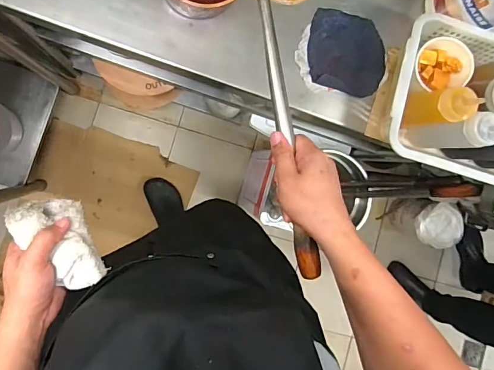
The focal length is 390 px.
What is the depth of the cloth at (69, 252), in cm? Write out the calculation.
Edges: (37, 199), (72, 290)
Real span ~ 11.8 cm
Span in pixels = sqrt((72 - 37)**2 + (290 - 199)**2) = 97 px
Distance = focal length * real span / span in pixels = 390 * 11.8 / 97 = 47.4 cm
